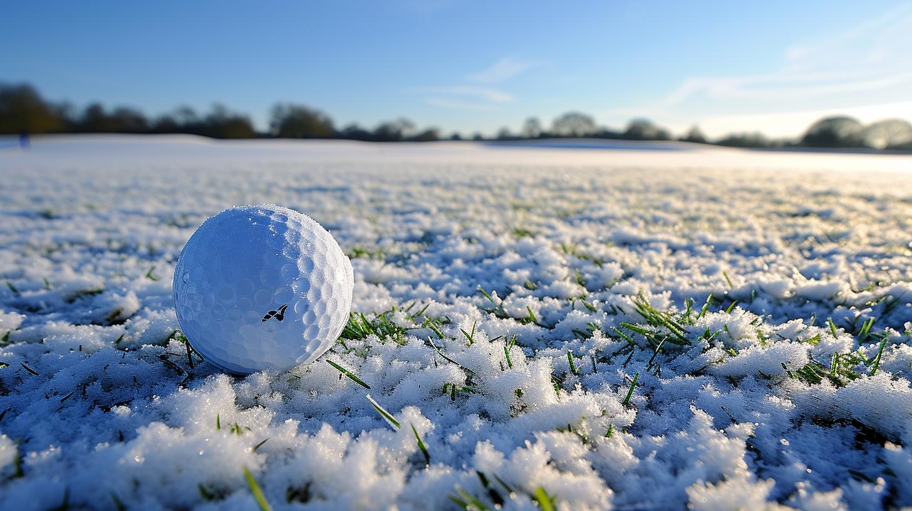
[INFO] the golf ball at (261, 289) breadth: 0.04m
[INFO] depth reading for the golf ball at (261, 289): 0.13m
